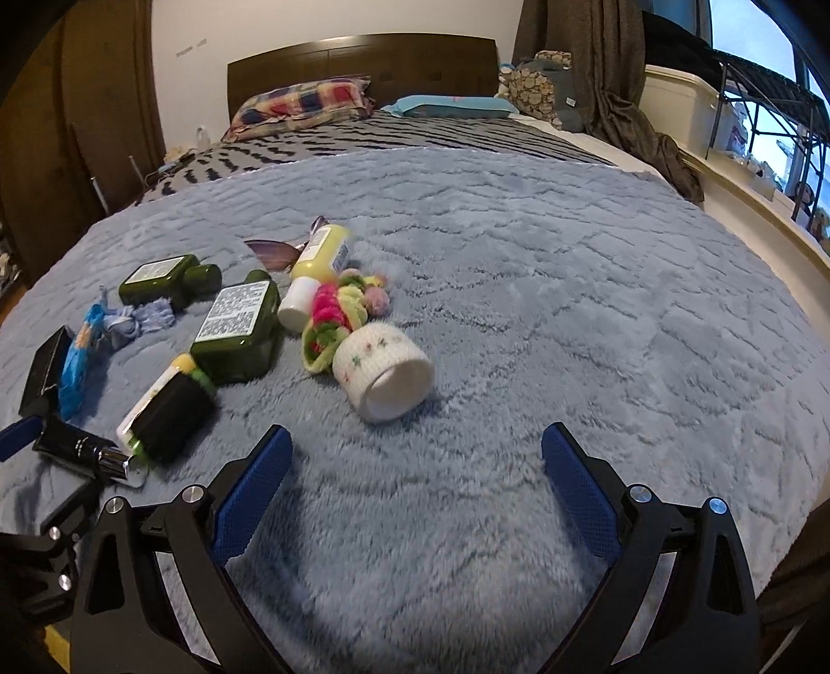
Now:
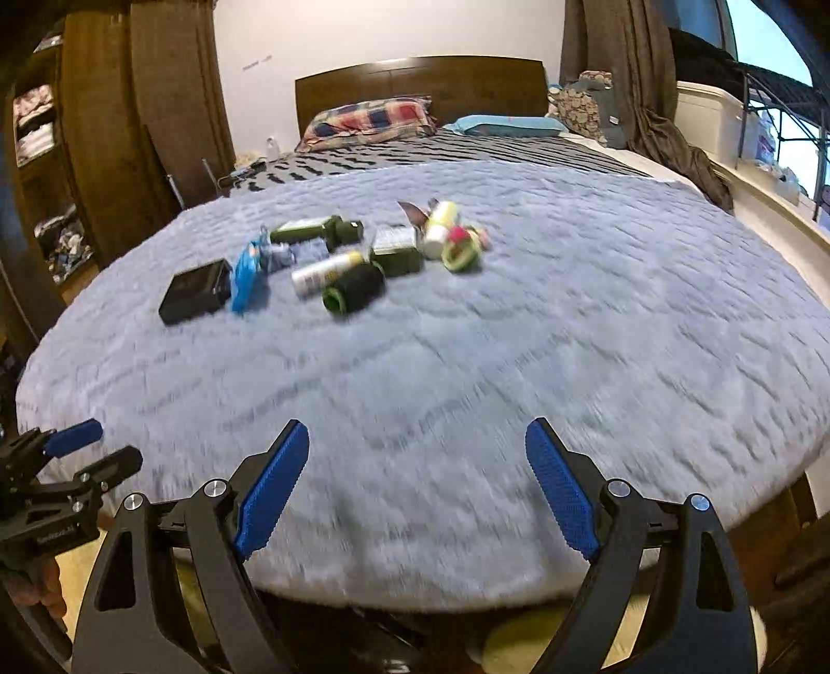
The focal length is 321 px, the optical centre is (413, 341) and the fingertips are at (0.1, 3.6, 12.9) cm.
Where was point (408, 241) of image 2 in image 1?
[245, 322]
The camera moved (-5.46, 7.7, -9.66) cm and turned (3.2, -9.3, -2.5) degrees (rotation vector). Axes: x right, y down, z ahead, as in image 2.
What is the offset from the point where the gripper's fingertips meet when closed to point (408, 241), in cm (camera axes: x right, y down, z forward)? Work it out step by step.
In image 1: (245, 322)
Lens distortion: too large to triangulate
Depth ~ 25.5 cm
Right of the camera ~ -0.4 cm
Down from the camera ~ -8.2 cm
Offset = (right, down, depth) - fingertips = (-0.4, -8.2, 25.5) - (0.1, 3.6, 12.9) = (-0.5, -11.8, 12.6) cm
Would closing now pinch that exact spot? no
